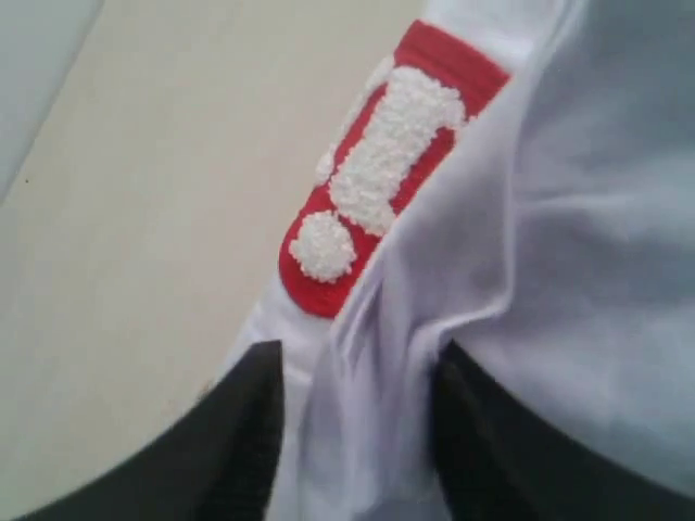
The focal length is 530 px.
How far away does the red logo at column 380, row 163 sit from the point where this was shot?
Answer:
6.1 inches.
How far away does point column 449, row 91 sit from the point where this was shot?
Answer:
5.9 inches.
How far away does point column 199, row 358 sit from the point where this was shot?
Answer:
8.5 inches.
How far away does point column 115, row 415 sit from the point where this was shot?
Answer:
9.1 inches.
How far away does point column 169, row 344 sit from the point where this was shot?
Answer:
8.8 inches.
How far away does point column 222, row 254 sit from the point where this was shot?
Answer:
8.7 inches.
